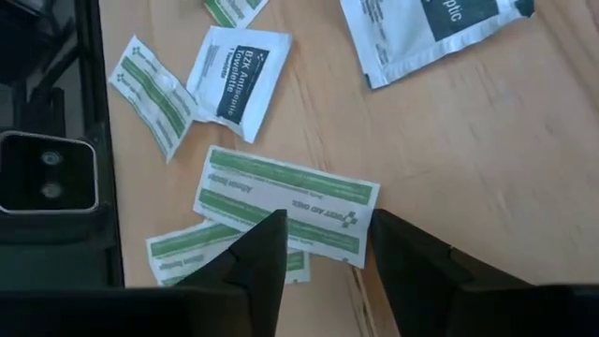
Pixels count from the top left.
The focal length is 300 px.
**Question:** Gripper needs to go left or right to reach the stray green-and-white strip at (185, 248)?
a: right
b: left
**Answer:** b: left

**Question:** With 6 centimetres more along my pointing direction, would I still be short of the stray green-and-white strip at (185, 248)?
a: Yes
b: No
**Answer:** b: No

